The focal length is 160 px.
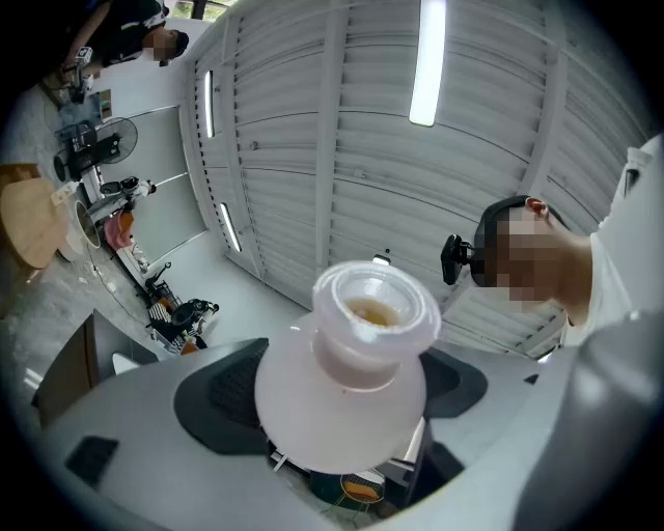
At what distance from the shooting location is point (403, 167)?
126.4 centimetres

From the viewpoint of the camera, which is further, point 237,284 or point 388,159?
point 237,284

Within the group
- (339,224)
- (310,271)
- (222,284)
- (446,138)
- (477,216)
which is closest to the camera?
(446,138)

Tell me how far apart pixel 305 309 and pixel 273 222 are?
2.08 metres

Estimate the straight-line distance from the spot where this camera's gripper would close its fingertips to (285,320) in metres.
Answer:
3.58

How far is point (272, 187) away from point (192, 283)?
3786 mm

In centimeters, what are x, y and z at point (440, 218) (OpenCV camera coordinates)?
(103.6, -45.5, 135.4)

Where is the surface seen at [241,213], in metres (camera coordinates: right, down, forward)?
(-1.831, -0.993, 2.702)

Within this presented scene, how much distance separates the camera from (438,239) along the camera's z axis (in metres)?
1.47

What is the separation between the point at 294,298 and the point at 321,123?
3265 millimetres

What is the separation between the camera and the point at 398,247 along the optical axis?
5.810 feet

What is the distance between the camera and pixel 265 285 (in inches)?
153.75

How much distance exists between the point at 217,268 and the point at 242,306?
174.5 cm

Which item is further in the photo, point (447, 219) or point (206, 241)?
point (206, 241)

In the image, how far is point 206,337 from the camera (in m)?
2.64

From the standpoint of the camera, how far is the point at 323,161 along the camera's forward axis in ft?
4.66

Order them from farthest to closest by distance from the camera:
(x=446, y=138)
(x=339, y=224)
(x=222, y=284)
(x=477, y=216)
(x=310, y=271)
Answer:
(x=222, y=284) → (x=310, y=271) → (x=339, y=224) → (x=477, y=216) → (x=446, y=138)

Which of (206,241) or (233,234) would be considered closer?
(233,234)

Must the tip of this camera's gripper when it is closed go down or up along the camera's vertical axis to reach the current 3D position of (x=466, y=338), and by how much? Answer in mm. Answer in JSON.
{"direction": "down", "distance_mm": 1104}

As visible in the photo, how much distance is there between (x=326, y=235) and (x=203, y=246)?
4015 millimetres

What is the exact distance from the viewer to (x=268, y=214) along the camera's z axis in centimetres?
258.4

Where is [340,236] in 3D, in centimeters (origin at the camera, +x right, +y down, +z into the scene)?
(7.1, -37.0, 210.8)

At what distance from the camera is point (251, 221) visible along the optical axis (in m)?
2.96

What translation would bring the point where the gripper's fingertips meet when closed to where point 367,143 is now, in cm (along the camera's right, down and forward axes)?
(30.2, -122.0, 117.2)

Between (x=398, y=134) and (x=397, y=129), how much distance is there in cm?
4.9

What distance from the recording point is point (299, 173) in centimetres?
183.8

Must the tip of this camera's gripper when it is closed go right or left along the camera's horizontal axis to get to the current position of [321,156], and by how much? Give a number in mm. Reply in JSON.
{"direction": "left", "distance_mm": 154}
